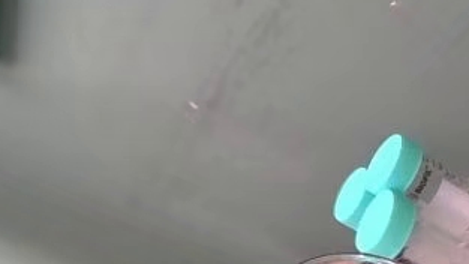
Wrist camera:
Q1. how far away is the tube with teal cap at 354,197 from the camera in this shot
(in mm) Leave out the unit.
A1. 323

